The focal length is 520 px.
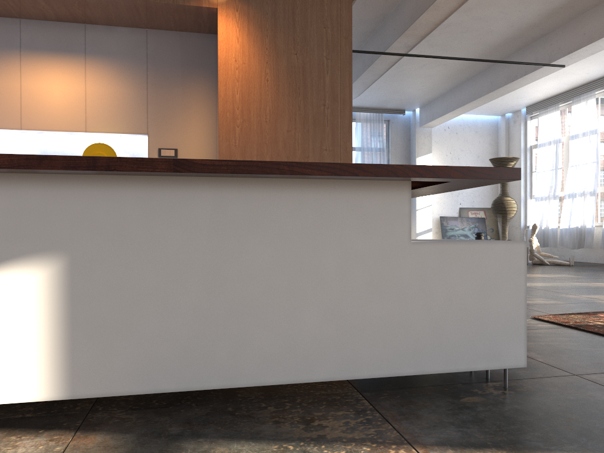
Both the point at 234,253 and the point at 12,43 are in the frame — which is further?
the point at 12,43

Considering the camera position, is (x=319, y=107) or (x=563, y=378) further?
(x=319, y=107)

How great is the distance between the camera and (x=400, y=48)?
26.0 ft

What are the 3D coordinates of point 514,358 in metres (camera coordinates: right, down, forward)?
(0.83, 0.52, 2.27)

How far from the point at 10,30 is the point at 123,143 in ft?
3.92

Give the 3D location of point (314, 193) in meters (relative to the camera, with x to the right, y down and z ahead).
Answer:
(-0.04, -0.17, 2.06)

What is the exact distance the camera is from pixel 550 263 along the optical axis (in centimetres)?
1129

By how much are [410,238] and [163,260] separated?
3.21ft

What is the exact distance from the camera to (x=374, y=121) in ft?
45.4

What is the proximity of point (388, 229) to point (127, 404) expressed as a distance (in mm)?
1283

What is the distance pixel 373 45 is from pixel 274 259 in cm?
737

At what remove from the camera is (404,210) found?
2.15 metres

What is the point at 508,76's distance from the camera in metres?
9.79

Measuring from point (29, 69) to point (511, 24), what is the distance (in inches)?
274

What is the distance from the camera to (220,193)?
1978 millimetres

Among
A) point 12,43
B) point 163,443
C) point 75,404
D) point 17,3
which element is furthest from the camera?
point 12,43

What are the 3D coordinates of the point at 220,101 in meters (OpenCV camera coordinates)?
(-0.80, -1.05, 4.03)

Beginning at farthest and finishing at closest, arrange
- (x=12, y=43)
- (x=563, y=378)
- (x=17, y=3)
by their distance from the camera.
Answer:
(x=12, y=43), (x=17, y=3), (x=563, y=378)

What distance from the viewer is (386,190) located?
2.13 metres

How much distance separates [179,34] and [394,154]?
1023 cm

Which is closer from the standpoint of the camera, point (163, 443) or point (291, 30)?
point (163, 443)

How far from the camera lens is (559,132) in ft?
41.2

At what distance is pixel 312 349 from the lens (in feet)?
6.77
